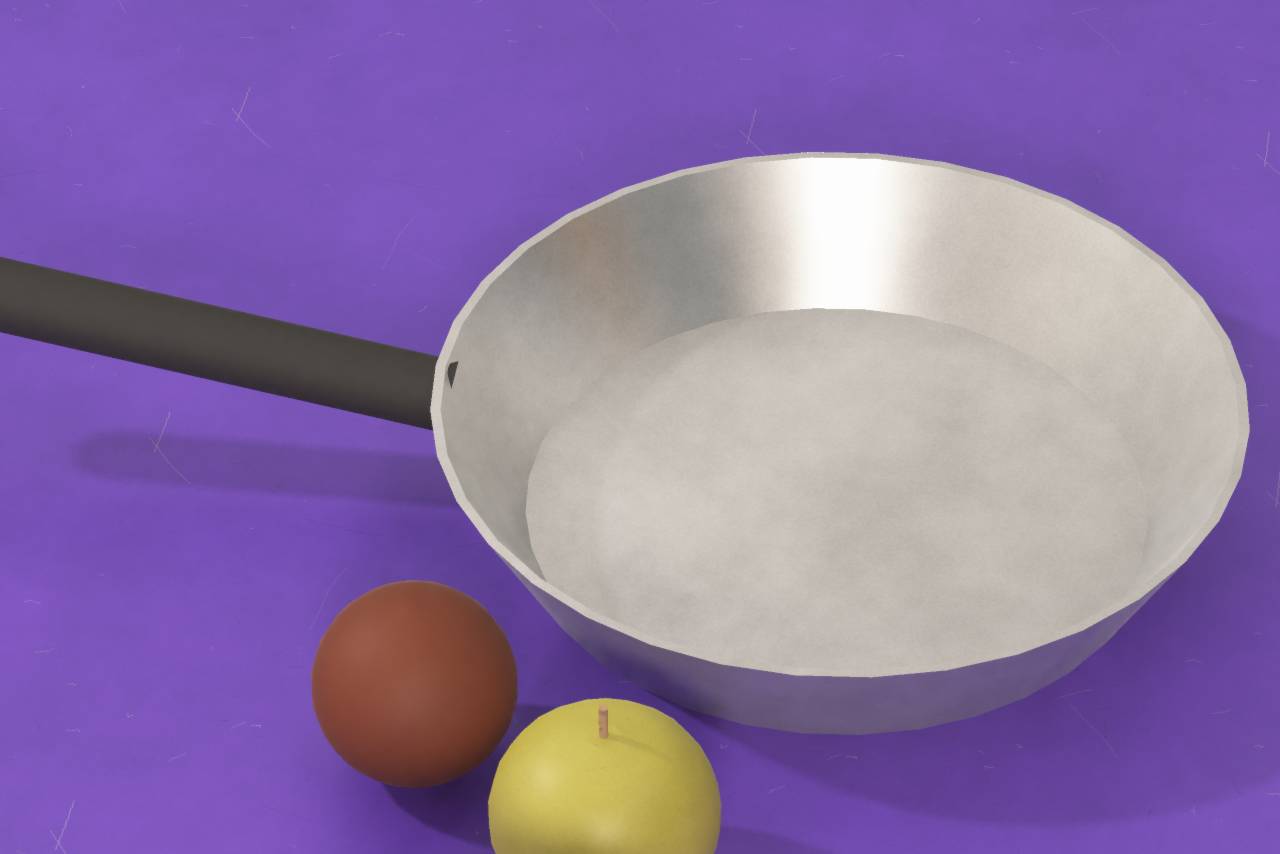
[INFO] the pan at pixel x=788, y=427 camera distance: 1.43 m
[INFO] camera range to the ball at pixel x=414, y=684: 1.28 m
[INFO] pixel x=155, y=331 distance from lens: 1.38 m
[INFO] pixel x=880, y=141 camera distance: 1.54 m
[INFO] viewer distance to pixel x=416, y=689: 1.28 m
